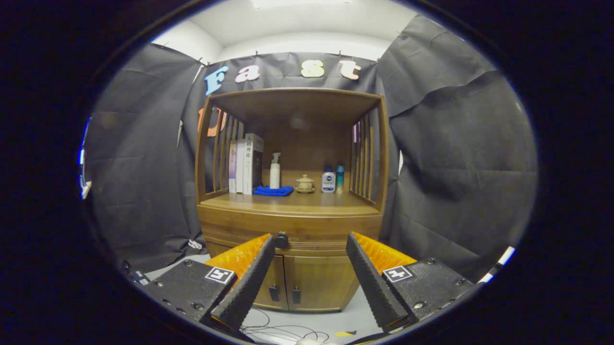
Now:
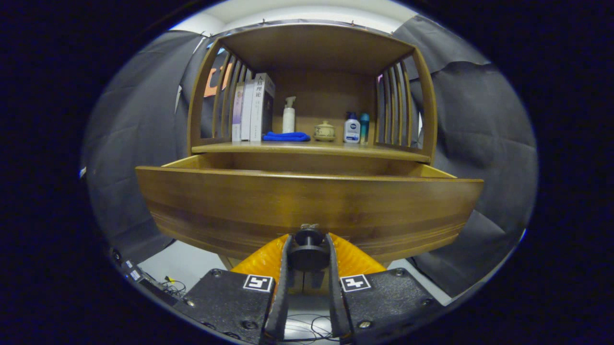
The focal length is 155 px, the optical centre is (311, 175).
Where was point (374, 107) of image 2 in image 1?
[349, 156]
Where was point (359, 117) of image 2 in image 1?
[334, 169]
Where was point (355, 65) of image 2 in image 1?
[331, 119]
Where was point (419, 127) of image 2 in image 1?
[399, 164]
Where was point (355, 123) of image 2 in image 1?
[330, 175]
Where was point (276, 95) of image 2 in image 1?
[264, 149]
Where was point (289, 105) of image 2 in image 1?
[275, 160]
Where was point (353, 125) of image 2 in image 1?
[329, 178]
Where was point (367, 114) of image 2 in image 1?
[341, 166]
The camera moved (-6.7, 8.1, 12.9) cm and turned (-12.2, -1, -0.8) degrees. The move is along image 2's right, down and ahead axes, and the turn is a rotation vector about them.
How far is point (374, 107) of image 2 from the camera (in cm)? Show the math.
Match in image 1: (349, 156)
Lens distortion: too large to triangulate
Depth ≈ 54.2 cm
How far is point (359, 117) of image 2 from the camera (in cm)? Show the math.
Match in image 1: (334, 169)
Lens distortion: too large to triangulate
Depth ≈ 56.3 cm
